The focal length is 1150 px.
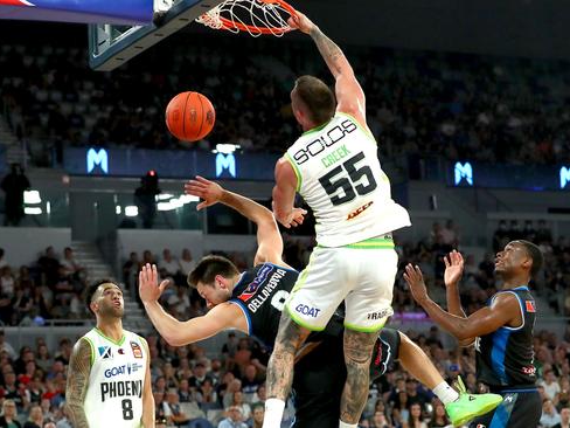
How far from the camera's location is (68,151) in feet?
85.4

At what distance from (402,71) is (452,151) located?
15.6 feet

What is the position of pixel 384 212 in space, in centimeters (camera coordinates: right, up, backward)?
(65, 1, -755)

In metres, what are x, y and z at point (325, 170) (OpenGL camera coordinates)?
(0.26, 0.28, -7.46)

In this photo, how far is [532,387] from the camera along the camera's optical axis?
872 centimetres

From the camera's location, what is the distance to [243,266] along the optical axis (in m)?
23.3

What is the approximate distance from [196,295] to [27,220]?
4.06 metres

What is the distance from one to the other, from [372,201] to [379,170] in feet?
0.82

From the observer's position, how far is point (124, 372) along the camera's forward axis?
30.6 feet

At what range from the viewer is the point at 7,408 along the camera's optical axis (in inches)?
595

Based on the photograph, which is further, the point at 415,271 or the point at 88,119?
the point at 88,119

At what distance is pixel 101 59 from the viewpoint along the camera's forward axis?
9.72 meters

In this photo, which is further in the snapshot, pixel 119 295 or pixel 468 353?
pixel 468 353

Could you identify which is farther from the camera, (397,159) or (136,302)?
(397,159)

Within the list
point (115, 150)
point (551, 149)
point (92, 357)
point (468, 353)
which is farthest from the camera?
point (551, 149)

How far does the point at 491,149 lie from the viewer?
105 ft

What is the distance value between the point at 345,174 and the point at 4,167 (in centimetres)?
1850

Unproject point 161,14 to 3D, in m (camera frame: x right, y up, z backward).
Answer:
(-0.94, 1.52, -8.80)

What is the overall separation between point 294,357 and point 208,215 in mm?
18193

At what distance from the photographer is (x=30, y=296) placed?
2125 centimetres

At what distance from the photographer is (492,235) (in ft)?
95.5

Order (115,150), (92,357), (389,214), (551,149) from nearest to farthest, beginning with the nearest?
(389,214) → (92,357) → (115,150) → (551,149)

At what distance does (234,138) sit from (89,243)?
5553 millimetres
